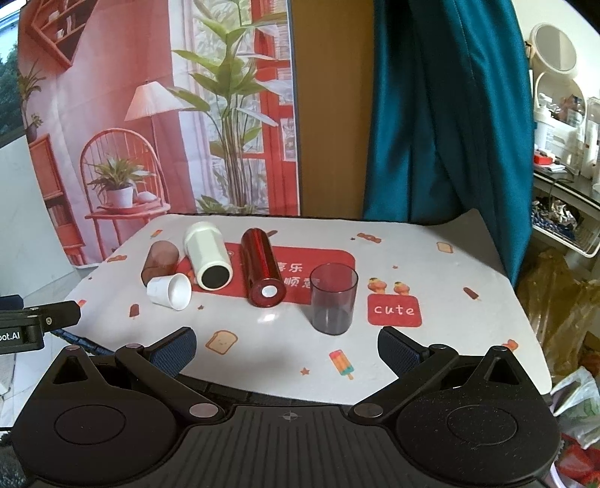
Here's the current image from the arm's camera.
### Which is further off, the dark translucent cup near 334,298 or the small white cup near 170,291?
Farther: the small white cup

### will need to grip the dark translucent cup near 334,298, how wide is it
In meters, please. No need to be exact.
Around 0.06 meters across.

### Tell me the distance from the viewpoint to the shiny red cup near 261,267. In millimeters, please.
Its depth is about 489 millimeters.

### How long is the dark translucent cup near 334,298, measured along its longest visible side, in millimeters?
Approximately 108 millimeters.

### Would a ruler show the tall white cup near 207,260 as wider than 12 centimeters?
No

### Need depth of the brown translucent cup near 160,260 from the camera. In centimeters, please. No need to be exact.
It's 52 centimeters away.

